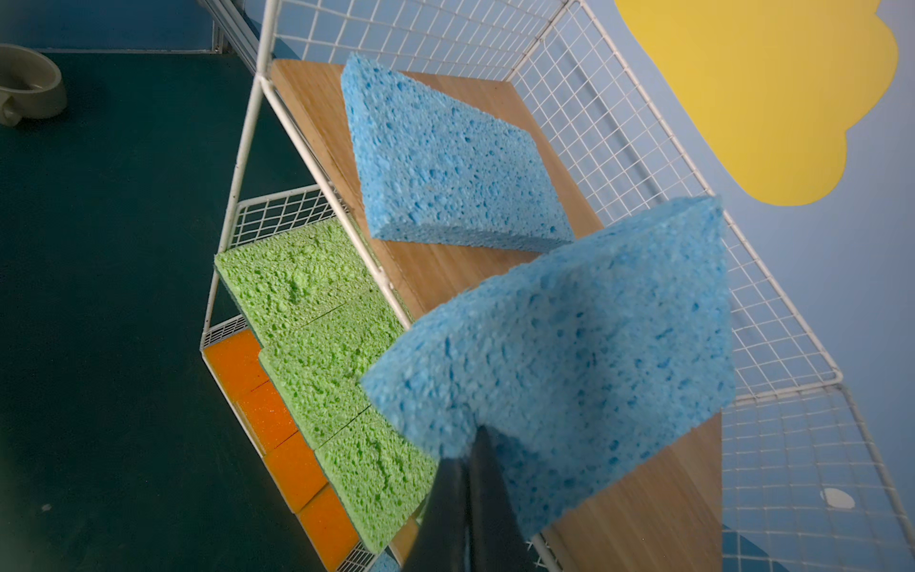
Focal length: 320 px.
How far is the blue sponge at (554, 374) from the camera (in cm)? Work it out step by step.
Physical span ≈ 10.6 cm
Opposite edges: (432, 455), (725, 264)
Span in pixels = √((725 - 432)² + (455 - 264)²) = 350 px
Distance = focal length · physical span / span in pixels = 320 · 10.6 / 350 = 9.7 cm
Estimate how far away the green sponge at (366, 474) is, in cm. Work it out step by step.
Physical span ≈ 7.4 cm
Opposite edges: (328, 441), (411, 513)
Span in pixels = √((411 - 328)² + (513 - 441)²) = 110 px
Distance = focal length · physical span / span in pixels = 320 · 7.4 / 110 = 21.5 cm
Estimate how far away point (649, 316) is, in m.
0.10
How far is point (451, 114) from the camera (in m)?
0.16
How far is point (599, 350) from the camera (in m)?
0.09
